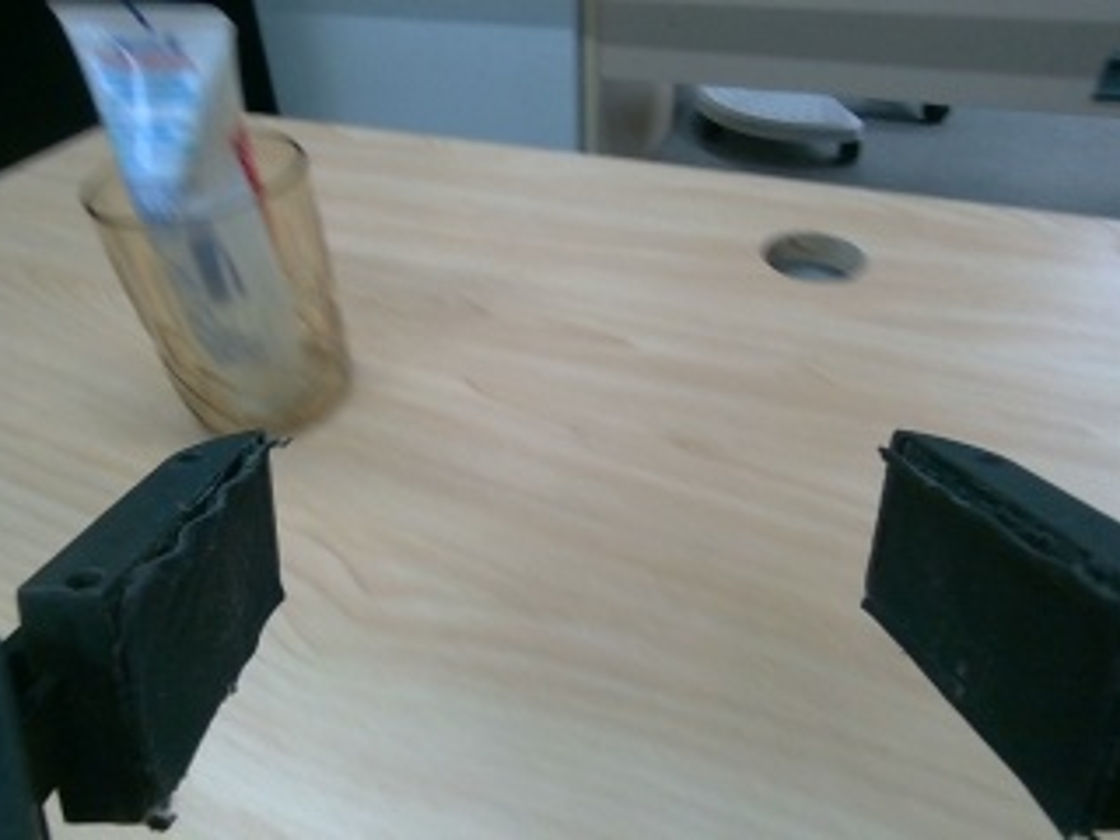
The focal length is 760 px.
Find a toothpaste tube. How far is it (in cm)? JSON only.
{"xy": [155, 54], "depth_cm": 24.1}
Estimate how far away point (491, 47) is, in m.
1.403
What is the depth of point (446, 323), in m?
0.360
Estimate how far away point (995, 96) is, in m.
1.161
